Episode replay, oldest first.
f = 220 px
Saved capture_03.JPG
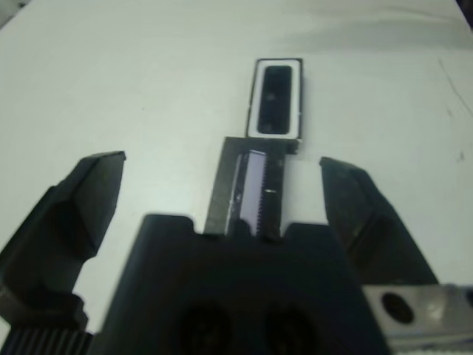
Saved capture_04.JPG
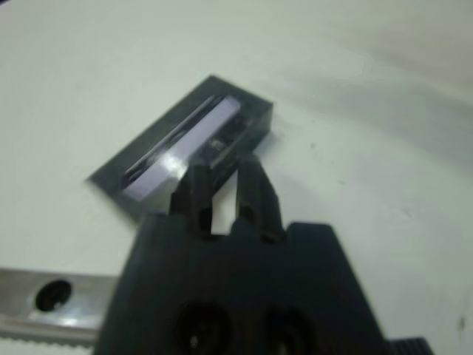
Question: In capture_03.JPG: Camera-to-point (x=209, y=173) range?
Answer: 21.0cm

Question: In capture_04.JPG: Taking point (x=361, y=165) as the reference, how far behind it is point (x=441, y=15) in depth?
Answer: 7.0cm

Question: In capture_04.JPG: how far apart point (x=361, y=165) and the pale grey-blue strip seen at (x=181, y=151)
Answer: 11.1cm

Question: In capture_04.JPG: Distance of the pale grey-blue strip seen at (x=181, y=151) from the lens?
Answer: 12.3cm

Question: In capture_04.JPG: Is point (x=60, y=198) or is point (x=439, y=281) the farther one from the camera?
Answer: point (x=60, y=198)

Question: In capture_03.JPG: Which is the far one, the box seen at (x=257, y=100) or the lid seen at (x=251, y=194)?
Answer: the box

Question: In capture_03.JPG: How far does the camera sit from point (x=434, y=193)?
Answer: 17.2cm

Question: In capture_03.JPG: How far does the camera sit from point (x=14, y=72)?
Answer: 34.0cm

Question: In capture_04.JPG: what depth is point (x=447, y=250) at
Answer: 11.0cm

